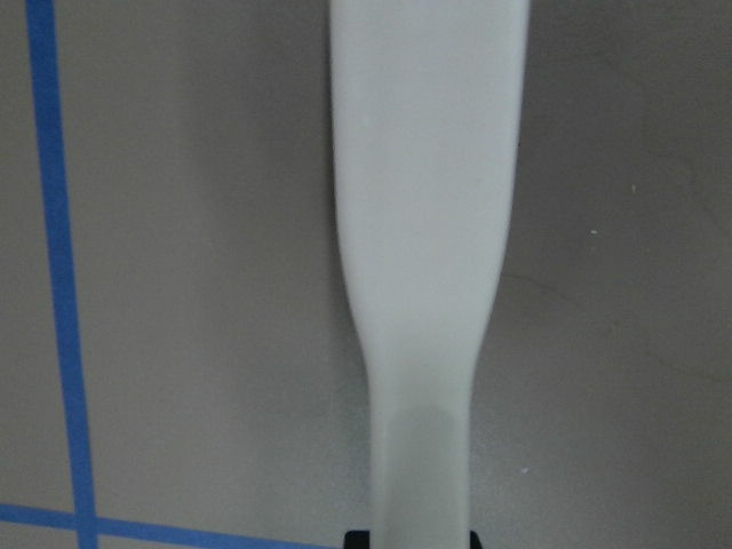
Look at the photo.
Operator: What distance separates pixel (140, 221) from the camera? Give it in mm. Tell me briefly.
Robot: The range from the camera to pixel (140, 221) is 197 millimeters.
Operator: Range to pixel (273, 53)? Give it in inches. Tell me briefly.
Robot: Looking through the camera, pixel (273, 53) is about 6.9 inches away.
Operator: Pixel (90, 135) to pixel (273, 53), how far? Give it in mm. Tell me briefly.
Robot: Between pixel (90, 135) and pixel (273, 53), the distance is 73 millimeters.
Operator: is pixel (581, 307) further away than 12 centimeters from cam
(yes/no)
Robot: Yes.
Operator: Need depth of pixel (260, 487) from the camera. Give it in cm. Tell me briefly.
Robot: The depth of pixel (260, 487) is 23.1 centimeters.
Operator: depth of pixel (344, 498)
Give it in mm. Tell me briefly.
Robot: Pixel (344, 498) is at a depth of 230 millimeters.
